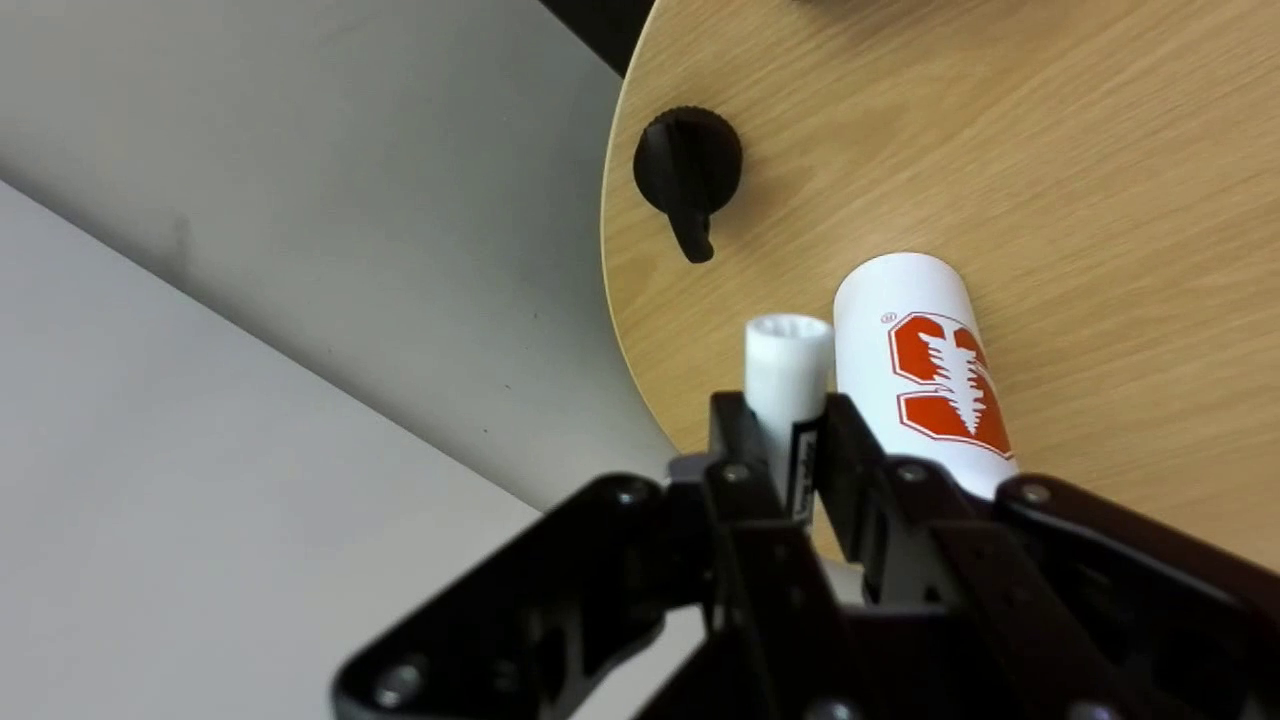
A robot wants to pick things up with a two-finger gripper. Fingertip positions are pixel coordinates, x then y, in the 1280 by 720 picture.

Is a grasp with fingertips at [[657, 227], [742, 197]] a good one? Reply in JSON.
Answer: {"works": true}

